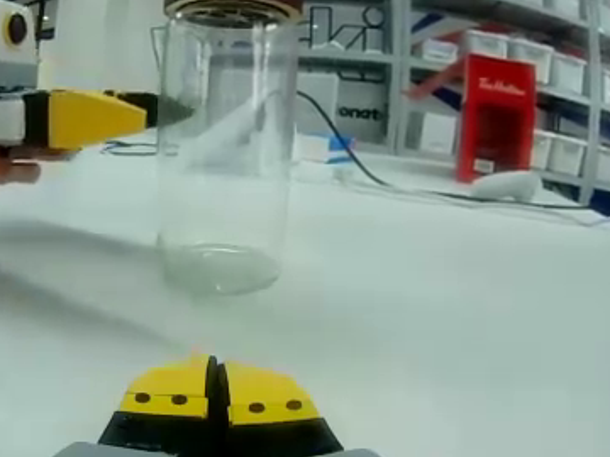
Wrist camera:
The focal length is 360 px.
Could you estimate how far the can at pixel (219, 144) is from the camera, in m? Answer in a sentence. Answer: The z-distance from the camera to the can at pixel (219, 144) is 0.165 m.
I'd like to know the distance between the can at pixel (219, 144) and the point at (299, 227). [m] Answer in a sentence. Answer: From the can at pixel (219, 144) to the point at (299, 227) it is 0.161 m.
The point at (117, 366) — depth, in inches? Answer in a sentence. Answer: The point at (117, 366) sits 4.7 in from the camera.
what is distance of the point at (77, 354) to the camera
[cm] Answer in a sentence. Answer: In camera coordinates, the point at (77, 354) has a depth of 11.7 cm.
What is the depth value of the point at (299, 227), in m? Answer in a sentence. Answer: The z-distance from the camera to the point at (299, 227) is 0.317 m.
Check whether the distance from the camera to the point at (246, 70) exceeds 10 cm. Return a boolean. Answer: True
